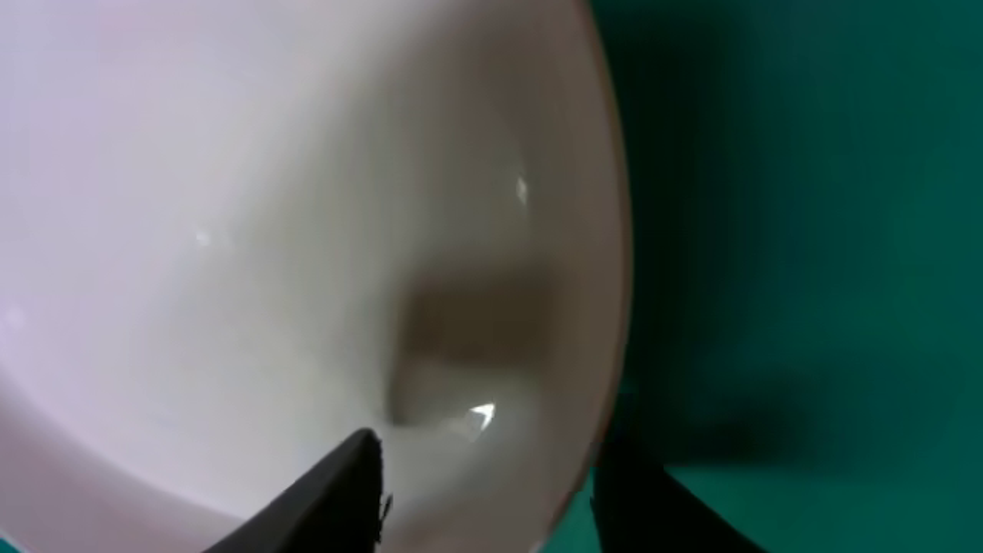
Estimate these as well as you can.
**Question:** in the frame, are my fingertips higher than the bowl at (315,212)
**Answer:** No.

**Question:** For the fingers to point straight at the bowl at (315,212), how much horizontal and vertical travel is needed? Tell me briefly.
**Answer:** Approximately 33 millimeters to the left and 42 millimeters up.

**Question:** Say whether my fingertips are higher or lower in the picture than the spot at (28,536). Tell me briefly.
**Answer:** In the picture, the fingertips appear higher than the spot at (28,536).

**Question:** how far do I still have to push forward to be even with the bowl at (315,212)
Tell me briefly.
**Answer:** Approximately 19 millimeters.

